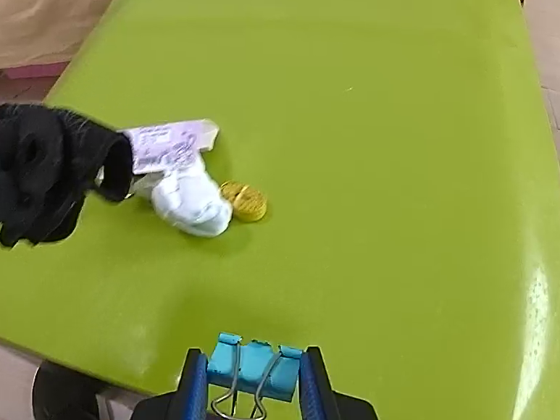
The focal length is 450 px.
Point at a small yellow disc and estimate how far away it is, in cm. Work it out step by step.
Pixel: (245, 203)
Edge pixels: (238, 182), (256, 222)
Size in the image = √((256 - 238)² + (222 - 182)²) = 44 px
Real size ≈ 2.7 cm
Distance = focal length · real size / size in the image = 450 · 2.7 / 44 = 27.6 cm
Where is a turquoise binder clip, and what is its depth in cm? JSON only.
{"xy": [251, 368], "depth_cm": 12.0}
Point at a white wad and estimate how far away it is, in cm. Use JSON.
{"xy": [193, 205], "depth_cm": 24.1}
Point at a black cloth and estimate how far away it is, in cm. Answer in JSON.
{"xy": [48, 161], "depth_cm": 13.1}
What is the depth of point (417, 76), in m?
0.32
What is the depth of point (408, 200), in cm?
27.1
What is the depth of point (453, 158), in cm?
28.2
